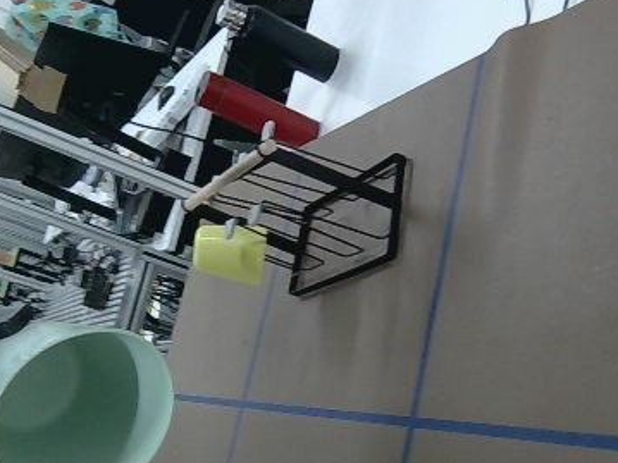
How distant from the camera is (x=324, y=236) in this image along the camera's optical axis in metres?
1.046

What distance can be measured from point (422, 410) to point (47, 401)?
1.440 feet

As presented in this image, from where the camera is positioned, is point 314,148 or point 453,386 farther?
point 314,148

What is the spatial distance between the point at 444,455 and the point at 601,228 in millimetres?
237

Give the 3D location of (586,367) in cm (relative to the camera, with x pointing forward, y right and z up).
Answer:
(58.9, 20.5, -10.1)

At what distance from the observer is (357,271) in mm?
928

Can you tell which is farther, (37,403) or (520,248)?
(520,248)

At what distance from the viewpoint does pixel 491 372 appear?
0.676m

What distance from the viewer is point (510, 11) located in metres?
1.047

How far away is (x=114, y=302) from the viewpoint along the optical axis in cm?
211.3

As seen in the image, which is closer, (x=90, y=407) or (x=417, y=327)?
(x=90, y=407)

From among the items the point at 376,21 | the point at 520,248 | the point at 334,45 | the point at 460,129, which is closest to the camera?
the point at 520,248

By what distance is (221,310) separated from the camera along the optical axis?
1297mm

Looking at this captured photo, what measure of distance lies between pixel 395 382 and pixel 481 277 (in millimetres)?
145

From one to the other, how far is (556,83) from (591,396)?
0.302 meters

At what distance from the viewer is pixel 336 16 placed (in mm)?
1584

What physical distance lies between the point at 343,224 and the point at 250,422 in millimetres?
297

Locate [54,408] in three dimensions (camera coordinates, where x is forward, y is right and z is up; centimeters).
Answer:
(38.2, -12.5, -8.7)

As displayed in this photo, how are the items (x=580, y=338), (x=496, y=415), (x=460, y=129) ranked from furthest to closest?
(x=460, y=129) > (x=496, y=415) > (x=580, y=338)

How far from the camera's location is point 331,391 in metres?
0.899

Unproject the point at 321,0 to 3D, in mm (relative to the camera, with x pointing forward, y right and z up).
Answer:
(1698, 25, 483)

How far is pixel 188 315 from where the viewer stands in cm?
143.6

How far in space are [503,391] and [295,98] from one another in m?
1.065
